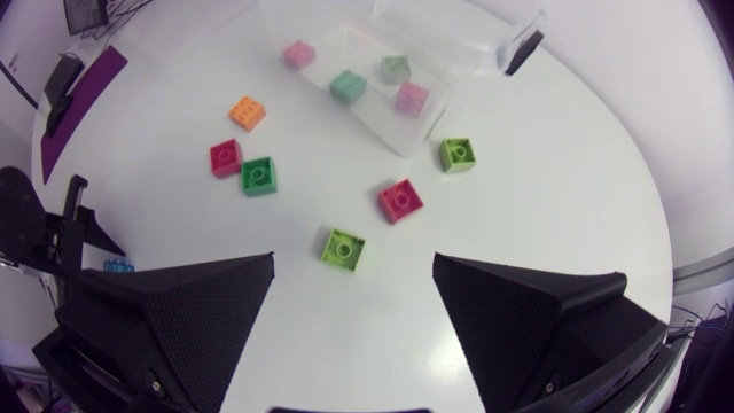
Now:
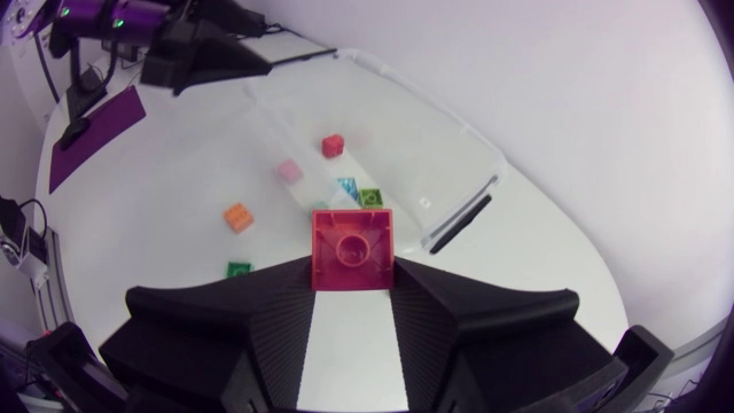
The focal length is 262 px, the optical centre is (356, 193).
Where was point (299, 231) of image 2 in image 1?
[322, 110]
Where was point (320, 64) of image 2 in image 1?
out of view
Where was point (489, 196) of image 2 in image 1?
[539, 33]
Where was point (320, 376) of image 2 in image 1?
[380, 282]
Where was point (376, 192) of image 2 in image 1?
[402, 59]
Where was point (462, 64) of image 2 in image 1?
out of view
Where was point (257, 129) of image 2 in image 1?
[251, 29]
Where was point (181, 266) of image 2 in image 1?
[188, 188]
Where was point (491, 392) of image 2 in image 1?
on the gripper
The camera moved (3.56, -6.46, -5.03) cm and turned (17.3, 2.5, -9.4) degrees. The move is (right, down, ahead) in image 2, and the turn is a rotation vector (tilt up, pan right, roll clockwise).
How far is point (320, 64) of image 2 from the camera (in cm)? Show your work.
In image 1: out of view, so can't triangulate
Depth ≈ 33.1 cm
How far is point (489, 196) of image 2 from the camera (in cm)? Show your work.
In image 1: (539, 33)
Lens distortion: too large to triangulate
Depth ≈ 23.9 cm
